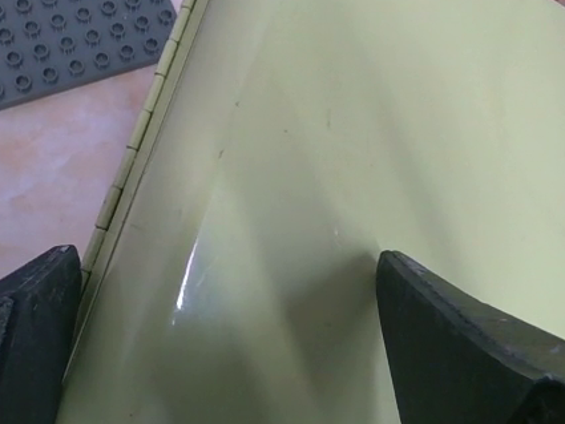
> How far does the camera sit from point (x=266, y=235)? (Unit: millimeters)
Close to 147 mm.
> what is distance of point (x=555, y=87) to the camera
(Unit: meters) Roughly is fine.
0.20 m or so.
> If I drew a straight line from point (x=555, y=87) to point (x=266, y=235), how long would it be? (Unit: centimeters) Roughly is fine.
That's roughly 12 cm.
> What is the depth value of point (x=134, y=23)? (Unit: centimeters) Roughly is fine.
I'd say 35 cm.
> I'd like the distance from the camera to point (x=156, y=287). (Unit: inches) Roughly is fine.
Around 5 in.
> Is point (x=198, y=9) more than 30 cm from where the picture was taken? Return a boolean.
false
